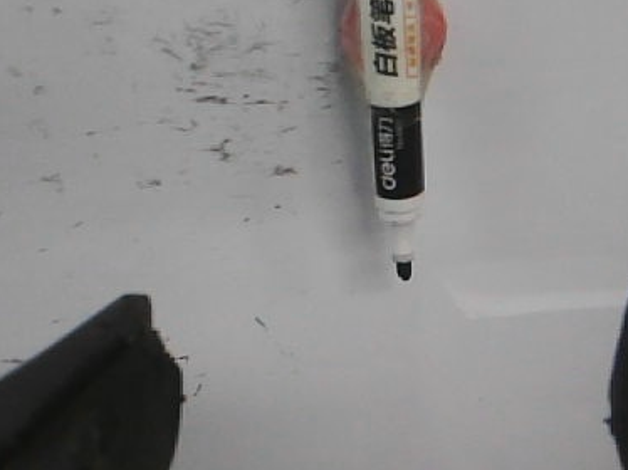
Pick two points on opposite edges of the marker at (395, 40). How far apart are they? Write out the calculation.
Physical size ≈ 2.7 cm
Opposite edges: (345, 42), (442, 39)
Apparent size = sqrt((442 - 345)^2 + (42 - 39)^2) = 97 px
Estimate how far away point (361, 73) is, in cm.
21.8
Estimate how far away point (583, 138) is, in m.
0.260
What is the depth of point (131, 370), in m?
0.096
